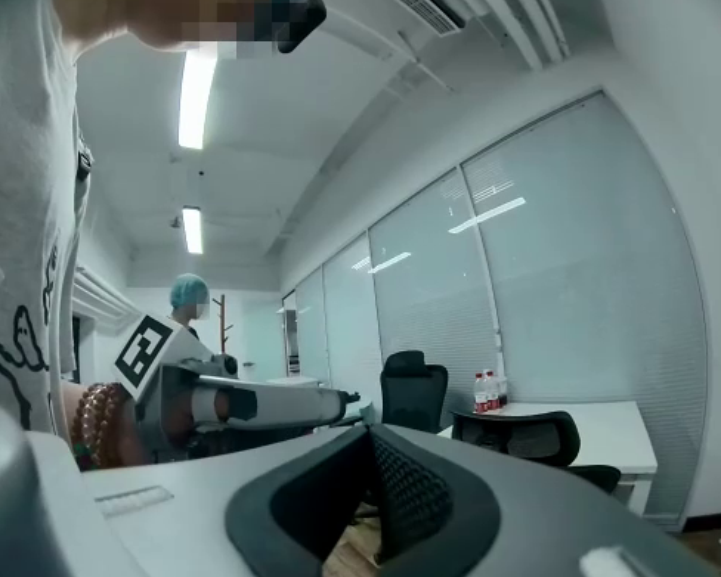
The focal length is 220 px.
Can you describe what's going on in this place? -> This is an office-like room with frosted glass partitions along one side, desks, dark office chairs and bright ceiling lights. Someone stands close by on the left near a gripper-like device with a black and white square marker. Another person wearing a head covering is further back near a wooden coat stand.
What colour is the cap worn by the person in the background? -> The cap is a teal or blue-green colour.
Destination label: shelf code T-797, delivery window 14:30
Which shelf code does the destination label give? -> T-797
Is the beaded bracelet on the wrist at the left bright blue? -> No, it's brown.
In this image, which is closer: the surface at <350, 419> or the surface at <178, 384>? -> surface at <178, 384>
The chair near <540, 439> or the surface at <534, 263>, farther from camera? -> surface at <534, 263>
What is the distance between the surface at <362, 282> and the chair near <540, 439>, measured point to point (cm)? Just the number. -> 198
